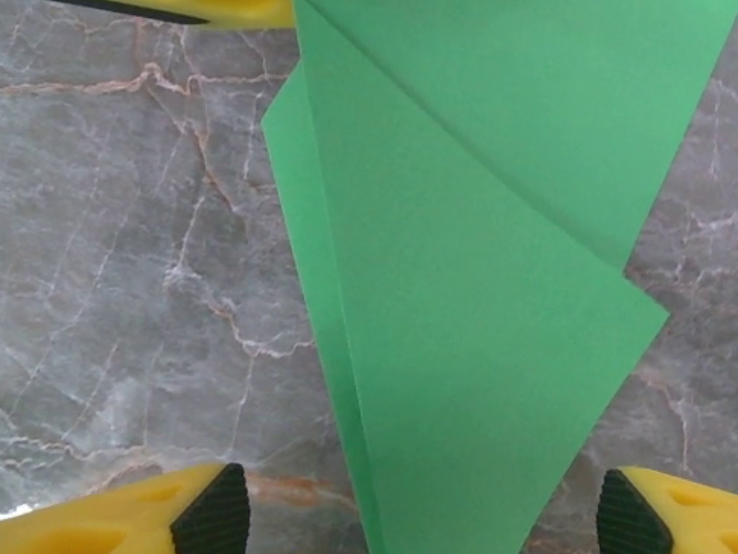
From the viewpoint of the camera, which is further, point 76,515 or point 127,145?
point 127,145

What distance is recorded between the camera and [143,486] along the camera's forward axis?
84mm

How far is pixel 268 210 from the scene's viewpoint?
14.5 centimetres

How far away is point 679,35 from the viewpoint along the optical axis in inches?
5.62

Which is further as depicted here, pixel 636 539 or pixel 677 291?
pixel 677 291

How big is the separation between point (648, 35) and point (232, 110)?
10.6 cm

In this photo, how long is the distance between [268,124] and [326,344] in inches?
2.24

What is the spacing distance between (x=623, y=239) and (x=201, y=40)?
118mm

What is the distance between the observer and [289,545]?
128 millimetres

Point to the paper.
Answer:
(477, 291)

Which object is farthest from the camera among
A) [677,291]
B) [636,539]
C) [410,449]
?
[677,291]

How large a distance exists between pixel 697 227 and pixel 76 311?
0.15m

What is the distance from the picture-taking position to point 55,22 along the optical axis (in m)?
0.16

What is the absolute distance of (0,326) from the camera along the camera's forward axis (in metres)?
0.14

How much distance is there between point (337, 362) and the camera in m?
0.13

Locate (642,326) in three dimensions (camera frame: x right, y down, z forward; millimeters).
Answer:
(62, 11, 130)

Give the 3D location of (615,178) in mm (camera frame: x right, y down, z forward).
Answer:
(59, -23, 137)

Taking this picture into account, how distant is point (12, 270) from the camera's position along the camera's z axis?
0.482ft
